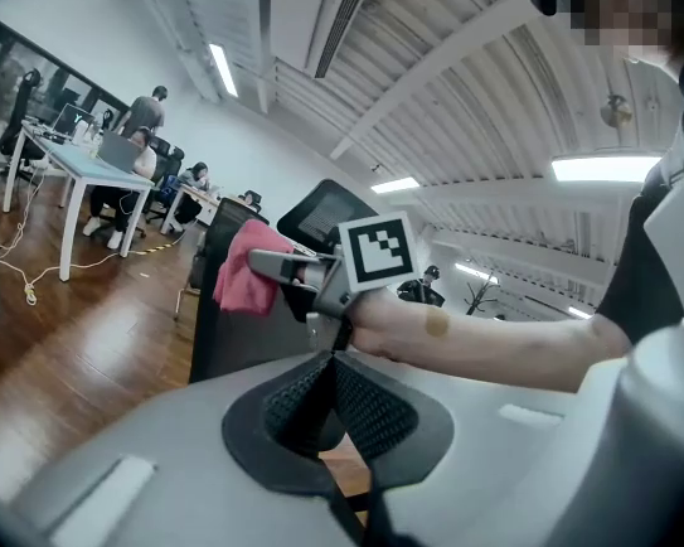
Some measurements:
Taking the spot at pixel (x=256, y=251) as the reference, how far behind it is the spot at pixel (x=159, y=237) in depth (centimeters)? Format: JSON
=> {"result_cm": 162}
Can you tell me which is farther away, the spot at pixel (x=174, y=125) or the spot at pixel (x=496, y=177)? Format: JSON
=> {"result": "spot at pixel (x=174, y=125)"}
From this vantage point, how far off is the spot at pixel (x=363, y=146) (centimeters)? Format: JSON
=> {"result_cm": 285}
Is distance camera to the spot at pixel (x=229, y=132) smaller than 170cm? Format: JSON
=> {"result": false}
